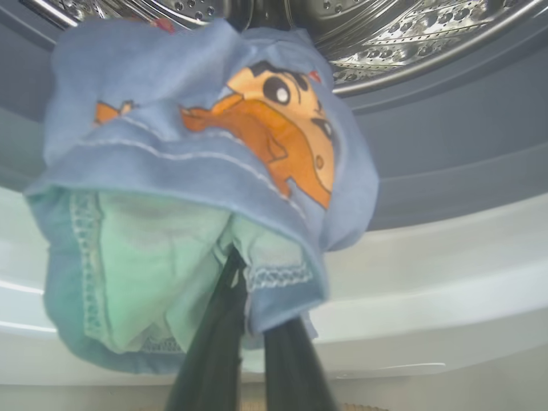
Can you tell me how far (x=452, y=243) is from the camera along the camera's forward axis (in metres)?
0.13

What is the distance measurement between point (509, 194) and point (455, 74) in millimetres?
58

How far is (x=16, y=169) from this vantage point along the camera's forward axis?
0.08 metres

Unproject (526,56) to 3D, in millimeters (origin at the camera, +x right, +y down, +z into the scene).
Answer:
(94, -55, 106)

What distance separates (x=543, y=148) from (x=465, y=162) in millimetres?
21

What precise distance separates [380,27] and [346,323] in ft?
1.21

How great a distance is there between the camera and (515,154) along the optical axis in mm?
85

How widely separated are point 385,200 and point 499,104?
5.1 cm

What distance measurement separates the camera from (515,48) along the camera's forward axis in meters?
0.11

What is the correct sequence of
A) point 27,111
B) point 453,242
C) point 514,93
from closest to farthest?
point 27,111 < point 514,93 < point 453,242

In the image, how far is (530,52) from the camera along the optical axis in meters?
0.11

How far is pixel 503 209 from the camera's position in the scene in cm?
11.2

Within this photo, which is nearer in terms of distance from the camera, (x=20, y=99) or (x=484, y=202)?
(x=20, y=99)

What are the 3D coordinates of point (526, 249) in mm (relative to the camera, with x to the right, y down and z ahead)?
(119, 21, 132)

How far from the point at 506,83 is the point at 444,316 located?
0.383 ft

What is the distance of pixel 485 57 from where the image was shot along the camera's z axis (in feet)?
0.39

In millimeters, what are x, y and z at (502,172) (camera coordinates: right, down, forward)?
(73, -10, 91)

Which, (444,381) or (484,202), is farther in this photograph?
(444,381)

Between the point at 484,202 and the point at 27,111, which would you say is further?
the point at 484,202

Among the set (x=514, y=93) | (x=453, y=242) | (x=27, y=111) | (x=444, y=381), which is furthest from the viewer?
(x=444, y=381)

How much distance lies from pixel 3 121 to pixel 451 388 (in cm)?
51.7

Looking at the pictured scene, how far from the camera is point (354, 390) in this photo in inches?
13.70

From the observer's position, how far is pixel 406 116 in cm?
11.7
